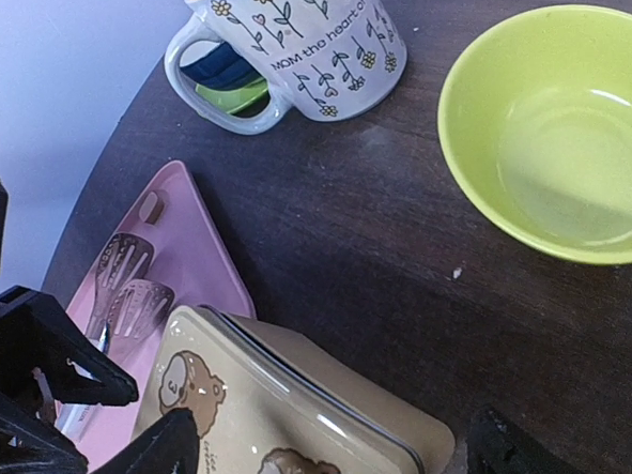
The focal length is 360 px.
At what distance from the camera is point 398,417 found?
0.369 ft

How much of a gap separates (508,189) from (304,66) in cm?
12.0

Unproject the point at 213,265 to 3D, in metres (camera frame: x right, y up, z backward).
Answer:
(-0.071, -0.020, -0.243)

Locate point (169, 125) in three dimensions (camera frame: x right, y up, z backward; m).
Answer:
(-0.172, 0.130, -0.389)

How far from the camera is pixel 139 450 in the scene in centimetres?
6.7

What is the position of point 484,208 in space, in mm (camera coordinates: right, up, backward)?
(52, 9, -104)

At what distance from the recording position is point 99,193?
454mm

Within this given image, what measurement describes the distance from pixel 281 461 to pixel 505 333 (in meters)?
0.100

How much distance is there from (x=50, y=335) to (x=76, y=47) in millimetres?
572

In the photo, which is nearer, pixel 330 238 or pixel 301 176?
pixel 330 238

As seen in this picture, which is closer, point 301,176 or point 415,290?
point 415,290

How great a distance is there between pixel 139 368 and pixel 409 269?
222mm

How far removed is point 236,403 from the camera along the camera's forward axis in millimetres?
113

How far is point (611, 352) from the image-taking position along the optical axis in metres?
0.103

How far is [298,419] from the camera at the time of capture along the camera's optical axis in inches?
3.92

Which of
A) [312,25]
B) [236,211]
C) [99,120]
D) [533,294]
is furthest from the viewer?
[99,120]

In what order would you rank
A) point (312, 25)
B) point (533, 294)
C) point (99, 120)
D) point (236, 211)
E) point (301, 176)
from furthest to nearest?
point (99, 120)
point (236, 211)
point (301, 176)
point (312, 25)
point (533, 294)

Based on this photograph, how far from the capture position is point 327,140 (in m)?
0.230

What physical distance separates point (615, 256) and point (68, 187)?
2.323ft

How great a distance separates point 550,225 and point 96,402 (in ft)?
0.800

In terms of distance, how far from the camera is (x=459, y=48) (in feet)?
0.649

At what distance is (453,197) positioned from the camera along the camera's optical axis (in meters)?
0.167

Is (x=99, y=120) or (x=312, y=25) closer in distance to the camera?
(x=312, y=25)
